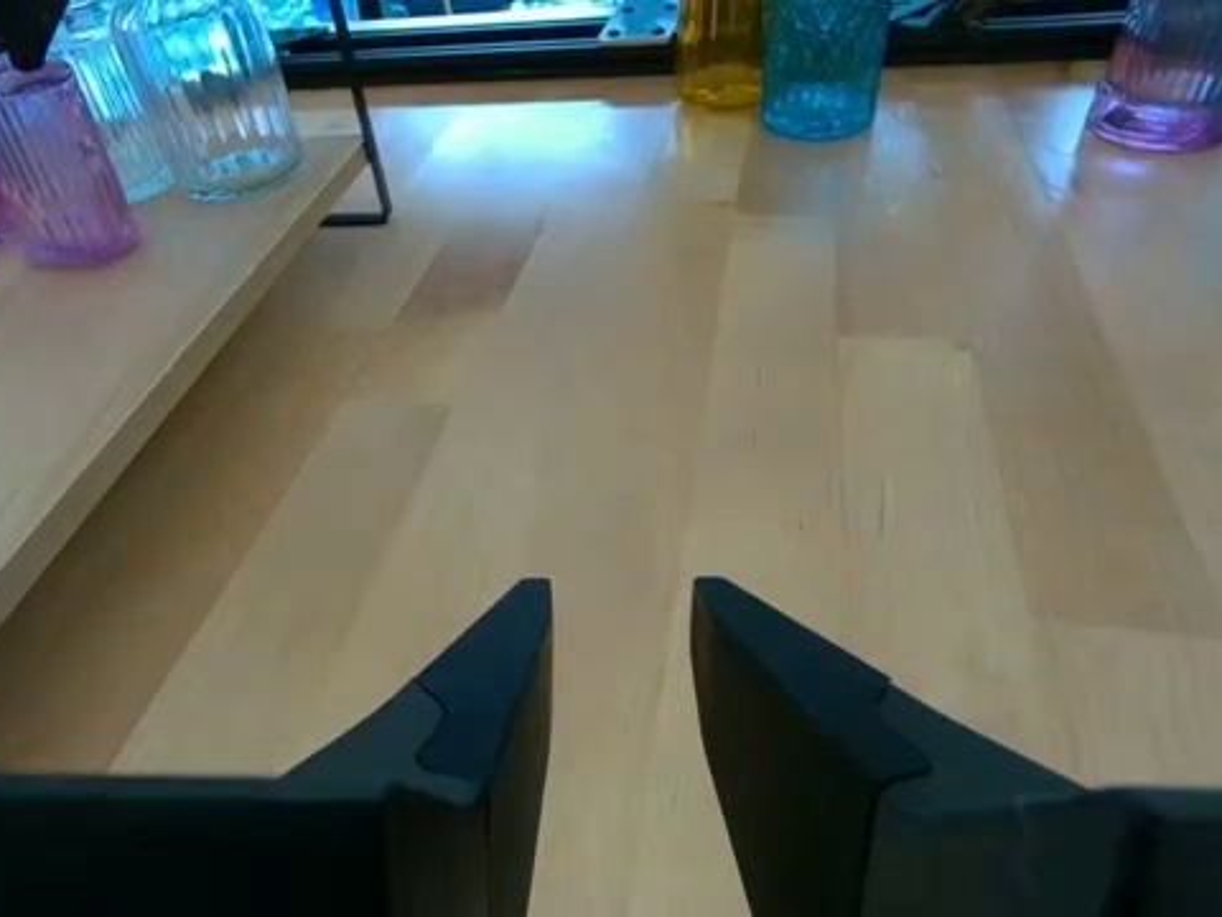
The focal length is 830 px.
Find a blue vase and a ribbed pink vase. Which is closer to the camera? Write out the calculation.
Blue vase: pixel (803, 87), depth ~ 44.1 cm
Ribbed pink vase: pixel (21, 118), depth ~ 29.9 cm
Comparison: 29.9 < 44.1
Closer: ribbed pink vase
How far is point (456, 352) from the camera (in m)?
0.34
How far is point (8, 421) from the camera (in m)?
0.27
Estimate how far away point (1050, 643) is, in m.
0.21
